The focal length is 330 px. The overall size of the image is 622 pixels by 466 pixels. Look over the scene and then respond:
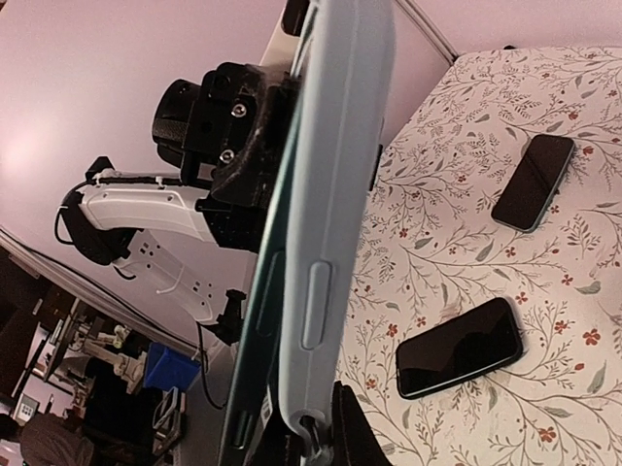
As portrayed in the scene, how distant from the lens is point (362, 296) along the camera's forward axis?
50.5cm

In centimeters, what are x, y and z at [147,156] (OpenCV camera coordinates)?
(-34.7, -15.8, 62.5)

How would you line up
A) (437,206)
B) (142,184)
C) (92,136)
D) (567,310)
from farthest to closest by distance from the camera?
(92,136)
(437,206)
(142,184)
(567,310)

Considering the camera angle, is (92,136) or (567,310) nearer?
(567,310)

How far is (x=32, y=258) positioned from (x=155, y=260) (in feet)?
1.54

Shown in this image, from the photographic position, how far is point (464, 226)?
0.42 m

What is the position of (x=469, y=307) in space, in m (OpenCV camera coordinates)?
(0.182, 0.087, 0.347)

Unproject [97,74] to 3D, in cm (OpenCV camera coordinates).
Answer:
(-44.2, -32.5, 52.9)

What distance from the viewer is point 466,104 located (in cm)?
55.6

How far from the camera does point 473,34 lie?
0.59 m

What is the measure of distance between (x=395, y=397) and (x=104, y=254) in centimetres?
41.0

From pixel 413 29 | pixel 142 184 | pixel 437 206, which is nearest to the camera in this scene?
pixel 142 184

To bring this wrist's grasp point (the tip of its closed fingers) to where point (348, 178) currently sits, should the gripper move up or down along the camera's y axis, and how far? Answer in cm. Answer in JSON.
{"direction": "up", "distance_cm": 6.1}

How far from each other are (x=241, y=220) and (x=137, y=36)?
1.803 ft

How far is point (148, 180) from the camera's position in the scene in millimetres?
320

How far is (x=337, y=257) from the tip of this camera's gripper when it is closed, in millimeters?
61

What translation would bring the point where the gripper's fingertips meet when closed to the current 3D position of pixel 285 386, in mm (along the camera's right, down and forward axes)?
(-7, -20, -30)

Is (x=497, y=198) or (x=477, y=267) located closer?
(x=477, y=267)

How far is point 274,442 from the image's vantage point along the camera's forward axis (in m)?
0.07

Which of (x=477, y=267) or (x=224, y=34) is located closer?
(x=477, y=267)

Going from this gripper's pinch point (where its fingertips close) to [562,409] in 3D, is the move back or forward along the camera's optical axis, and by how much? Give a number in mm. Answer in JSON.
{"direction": "forward", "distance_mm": 110}

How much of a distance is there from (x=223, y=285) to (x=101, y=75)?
0.56m

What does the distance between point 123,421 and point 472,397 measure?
11.019 ft

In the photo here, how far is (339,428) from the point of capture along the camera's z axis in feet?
0.23

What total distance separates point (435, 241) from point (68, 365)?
11.615ft

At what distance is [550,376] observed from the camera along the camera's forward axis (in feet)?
0.76

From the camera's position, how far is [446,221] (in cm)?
45.0
